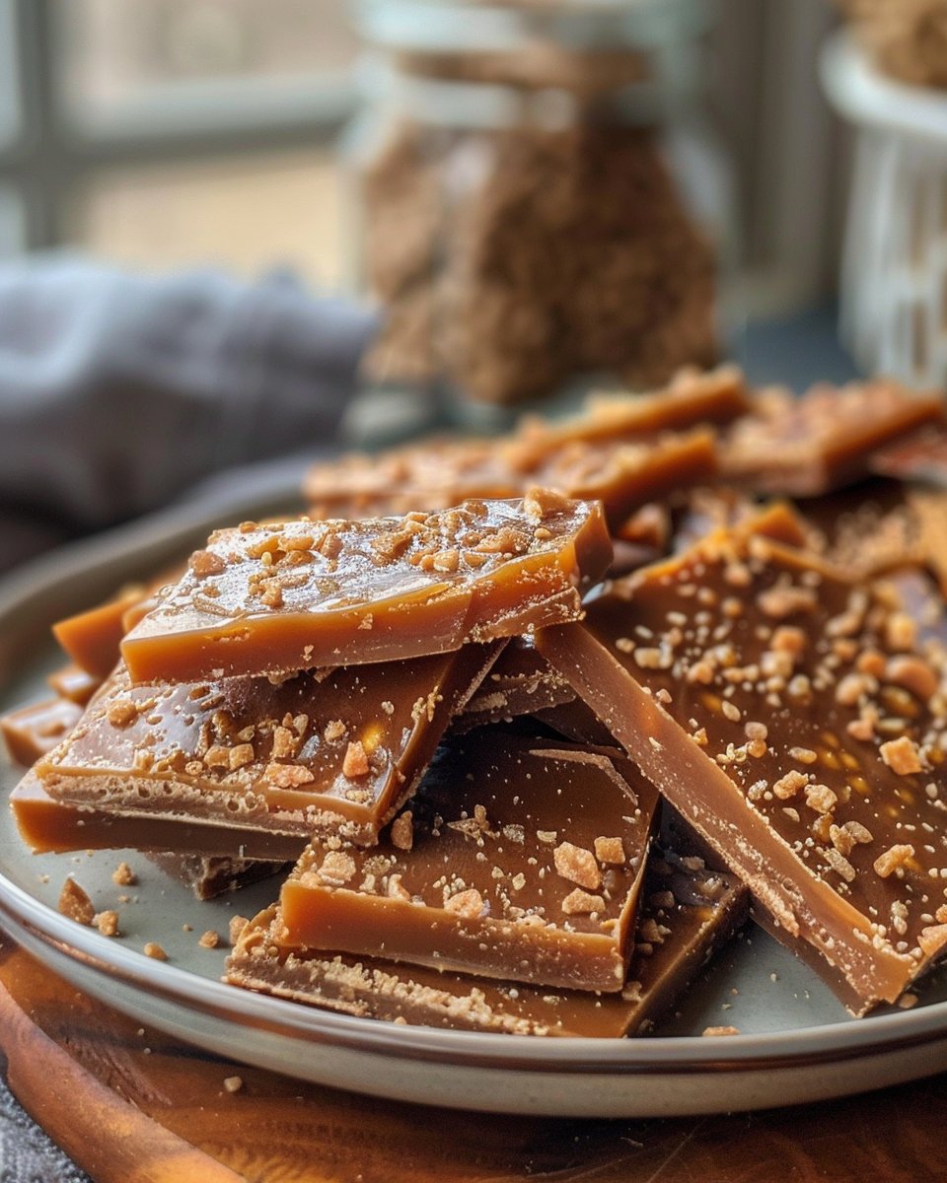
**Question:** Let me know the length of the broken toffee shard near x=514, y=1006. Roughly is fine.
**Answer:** 0.08 m.

